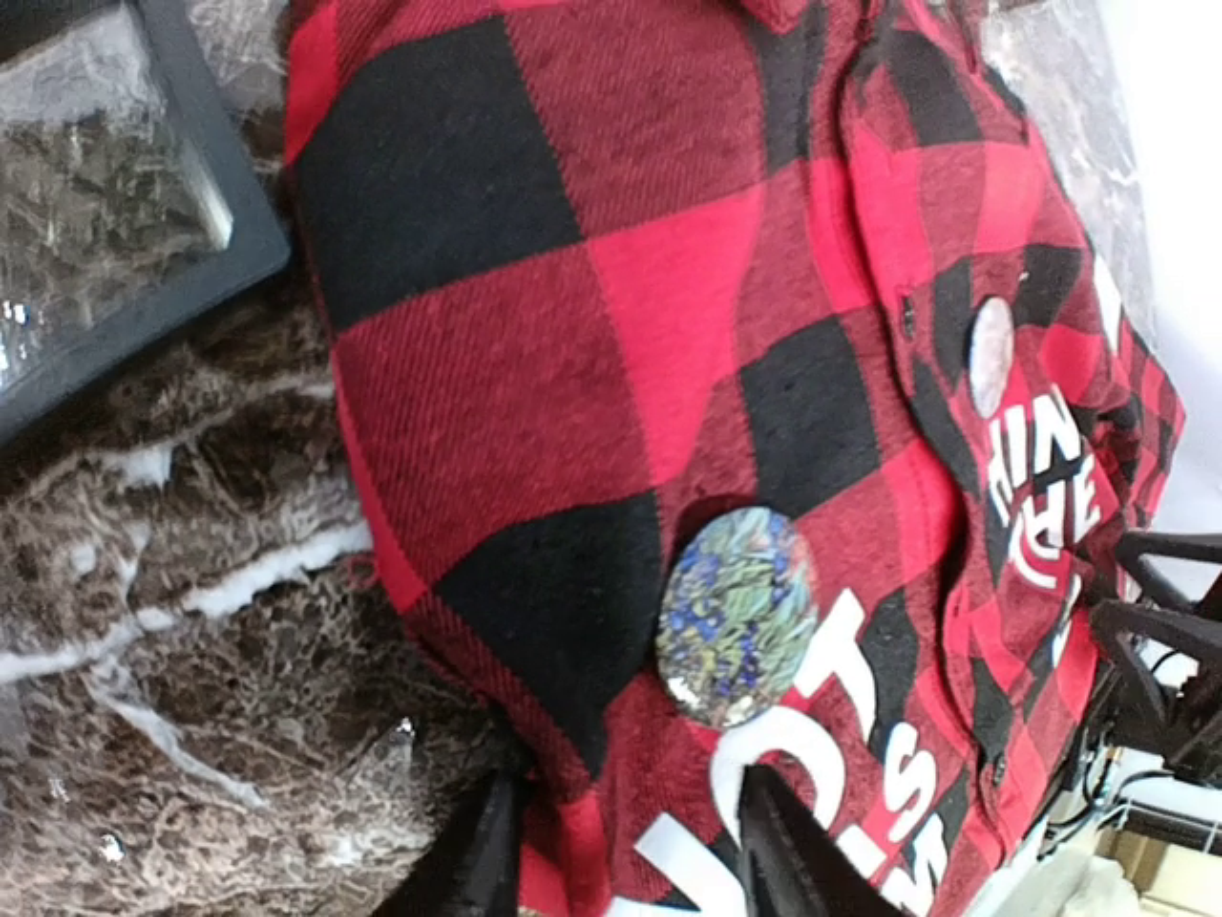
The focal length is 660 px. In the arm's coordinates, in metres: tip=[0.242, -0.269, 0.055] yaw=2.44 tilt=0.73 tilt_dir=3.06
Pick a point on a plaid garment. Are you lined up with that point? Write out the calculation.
Plaid garment: at (659, 258)
Spot straight below the gripper: (613, 800)
Offset right in the image ≈ 0.005 m
Offset up in the image ≈ 0.080 m
Image right, in the arm's axes = (cos(yaw), sin(yaw)) = (cos(2.44), sin(2.44)) = (-0.764, 0.645)
Image up, in the arm's axes = (-sin(yaw), cos(yaw)) = (-0.645, -0.764)
Move = offset right × image right + offset up × image up = 0.005 × (-0.764, 0.645) + 0.080 × (-0.645, -0.764) = (-0.055, -0.058) m
Target = tip + move = (0.242, -0.269) + (-0.055, -0.058) = (0.187, -0.327) m
Length of the move = √((-0.055)² + (-0.058)²) = 0.080 m
Lined up (within 0.02 m)? 0.080 ≥ 0.02, so no
